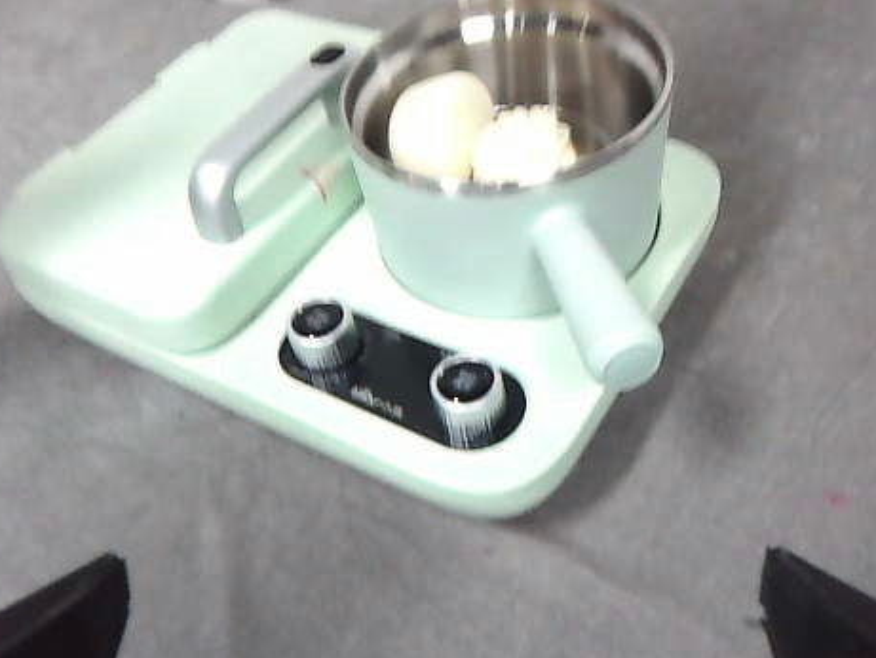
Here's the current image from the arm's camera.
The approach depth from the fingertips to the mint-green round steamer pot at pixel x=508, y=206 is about 265 mm.
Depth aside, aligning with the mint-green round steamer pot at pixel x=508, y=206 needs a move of 28 mm to the right and 6 mm up.
